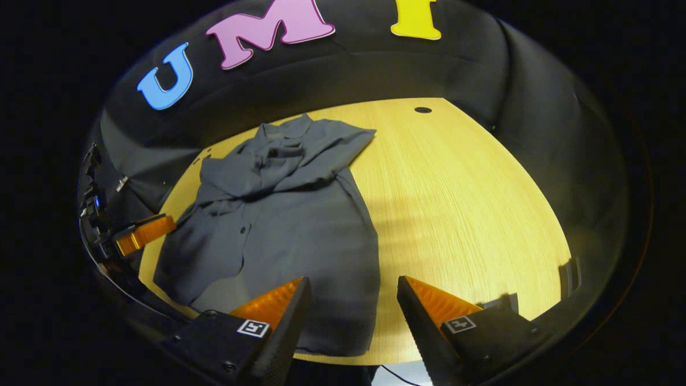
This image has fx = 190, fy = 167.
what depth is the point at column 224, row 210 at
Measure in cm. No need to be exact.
approximately 33 cm
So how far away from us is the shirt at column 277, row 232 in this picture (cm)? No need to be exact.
approximately 28 cm
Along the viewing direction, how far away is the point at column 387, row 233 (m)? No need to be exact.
approximately 0.24 m
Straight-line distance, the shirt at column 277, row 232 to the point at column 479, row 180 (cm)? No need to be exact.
approximately 37 cm
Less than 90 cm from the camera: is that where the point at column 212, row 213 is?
yes
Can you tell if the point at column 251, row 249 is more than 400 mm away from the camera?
no
